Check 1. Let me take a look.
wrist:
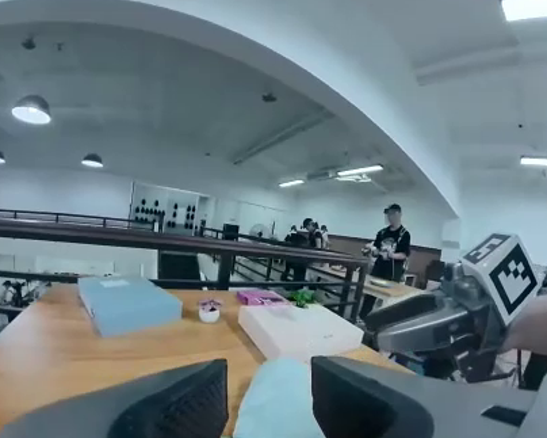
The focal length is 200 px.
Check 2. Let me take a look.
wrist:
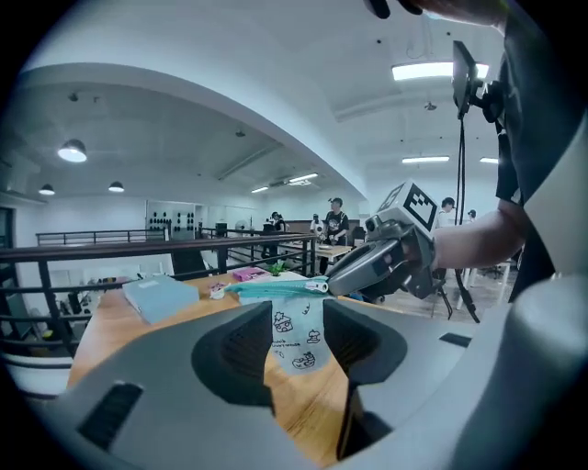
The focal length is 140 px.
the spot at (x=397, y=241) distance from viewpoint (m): 0.15
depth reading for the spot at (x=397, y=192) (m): 0.17
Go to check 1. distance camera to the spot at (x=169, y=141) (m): 5.18
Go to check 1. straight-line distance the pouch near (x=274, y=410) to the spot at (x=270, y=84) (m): 3.70
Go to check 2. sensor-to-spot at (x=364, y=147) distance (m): 3.32
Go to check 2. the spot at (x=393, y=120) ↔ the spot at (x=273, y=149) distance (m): 3.02
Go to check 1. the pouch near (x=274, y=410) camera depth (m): 0.23
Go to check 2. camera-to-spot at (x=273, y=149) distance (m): 3.42
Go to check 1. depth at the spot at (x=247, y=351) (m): 0.43
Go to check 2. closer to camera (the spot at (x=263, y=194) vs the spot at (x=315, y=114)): spot at (x=315, y=114)
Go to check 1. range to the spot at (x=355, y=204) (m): 5.52
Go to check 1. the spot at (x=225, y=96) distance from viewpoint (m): 3.45
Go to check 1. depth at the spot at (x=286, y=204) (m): 6.10
